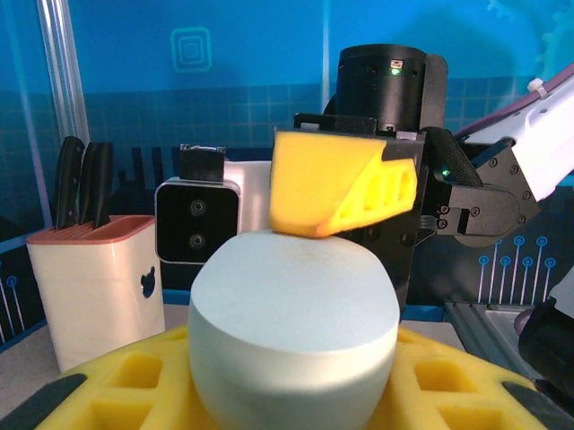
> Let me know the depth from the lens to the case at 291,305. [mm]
About 59 millimeters
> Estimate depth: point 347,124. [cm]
About 15.6 centimeters
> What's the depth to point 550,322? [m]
About 0.326 meters
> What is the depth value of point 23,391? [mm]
About 455 millimeters
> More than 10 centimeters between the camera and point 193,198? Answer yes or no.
Yes
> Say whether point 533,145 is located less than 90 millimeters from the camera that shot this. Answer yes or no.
No
